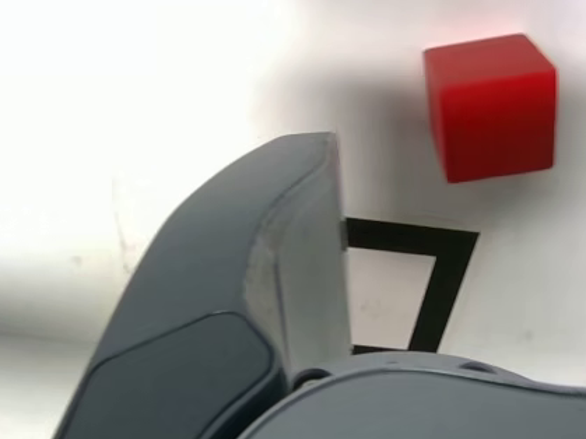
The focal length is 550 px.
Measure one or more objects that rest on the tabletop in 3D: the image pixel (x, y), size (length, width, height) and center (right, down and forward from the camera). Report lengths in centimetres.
1. red cube: [492, 101], [4.2, 4.1, 4.0], [7.3, -4.5, 20.3] cm

